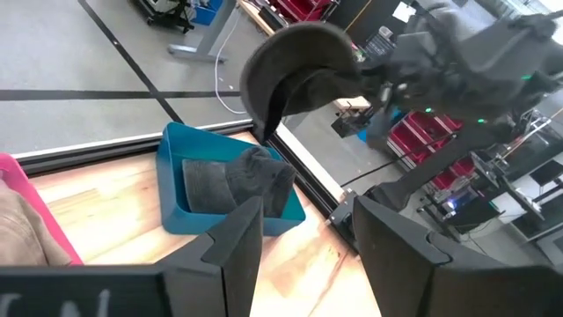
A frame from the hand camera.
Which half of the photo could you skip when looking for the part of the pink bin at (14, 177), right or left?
Right.
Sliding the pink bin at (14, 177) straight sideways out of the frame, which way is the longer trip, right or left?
Right.
